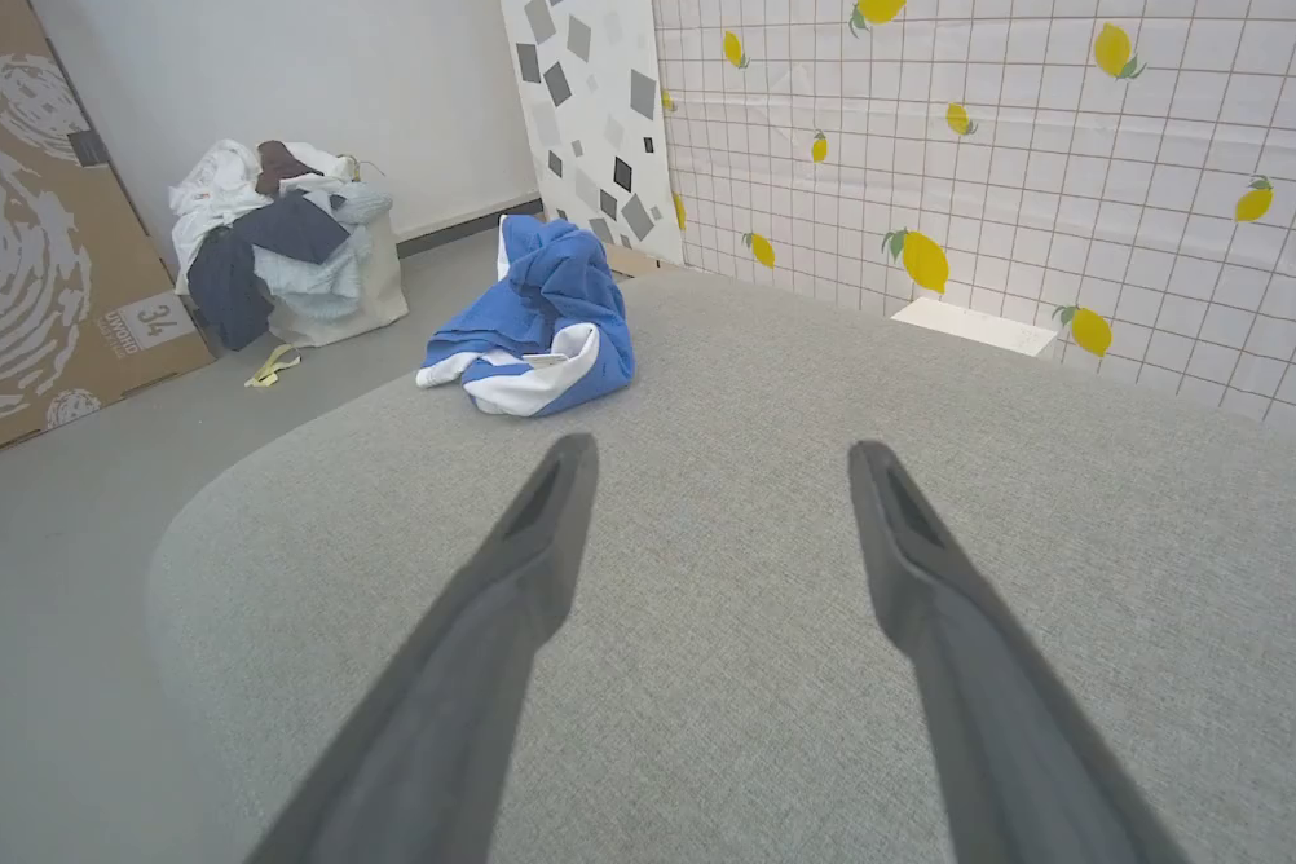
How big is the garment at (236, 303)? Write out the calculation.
Actual size ~ 22.2 cm
Edges: (205, 240), (254, 338)
Apparent size = sqrt((254 - 205)**2 + (338 - 240)**2) = 110 px
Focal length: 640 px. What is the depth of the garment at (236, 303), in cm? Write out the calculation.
Depth = focal length * actual size / apparent size = 640 * 22.2 / 110 = 129.2 cm
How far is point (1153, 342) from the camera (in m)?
0.819
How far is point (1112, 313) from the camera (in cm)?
83.9
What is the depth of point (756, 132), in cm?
111.8
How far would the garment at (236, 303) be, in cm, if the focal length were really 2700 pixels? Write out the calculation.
Depth = focal length * actual size / apparent size = 2700 * 22.2 / 110 = 544.9 cm
